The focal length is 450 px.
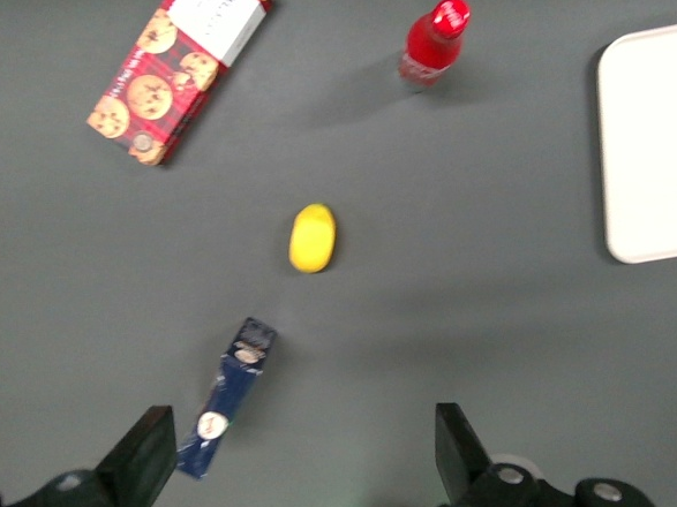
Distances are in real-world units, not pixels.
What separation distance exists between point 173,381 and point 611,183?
614 millimetres

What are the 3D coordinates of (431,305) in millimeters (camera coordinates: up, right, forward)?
(-68, 120, 575)

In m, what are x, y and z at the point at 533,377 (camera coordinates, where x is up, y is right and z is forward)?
(-0.166, 0.261, 0.595)

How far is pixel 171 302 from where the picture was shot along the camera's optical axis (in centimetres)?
57.8

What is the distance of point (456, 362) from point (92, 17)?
0.603 metres

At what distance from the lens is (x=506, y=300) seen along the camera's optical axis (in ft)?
1.875

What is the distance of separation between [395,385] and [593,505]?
528 millimetres

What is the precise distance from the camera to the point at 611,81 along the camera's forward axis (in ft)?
1.677

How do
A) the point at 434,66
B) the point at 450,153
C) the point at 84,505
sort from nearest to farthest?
the point at 84,505, the point at 434,66, the point at 450,153

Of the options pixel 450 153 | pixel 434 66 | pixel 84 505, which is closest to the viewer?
pixel 84 505

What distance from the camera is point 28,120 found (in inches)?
20.72

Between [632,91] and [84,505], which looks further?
[632,91]

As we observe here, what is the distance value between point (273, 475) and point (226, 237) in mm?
351

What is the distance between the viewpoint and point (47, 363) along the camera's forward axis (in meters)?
0.595

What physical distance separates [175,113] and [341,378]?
1.274 feet

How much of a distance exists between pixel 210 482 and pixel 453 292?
442 mm

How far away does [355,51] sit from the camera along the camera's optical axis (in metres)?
0.510

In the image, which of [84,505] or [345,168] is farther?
[345,168]

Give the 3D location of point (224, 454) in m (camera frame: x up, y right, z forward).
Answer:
(-0.287, -0.163, 0.628)

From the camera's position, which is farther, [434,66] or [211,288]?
[211,288]

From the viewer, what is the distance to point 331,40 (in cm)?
50.8

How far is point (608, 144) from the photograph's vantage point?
0.529 meters

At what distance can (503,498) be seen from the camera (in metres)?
0.094
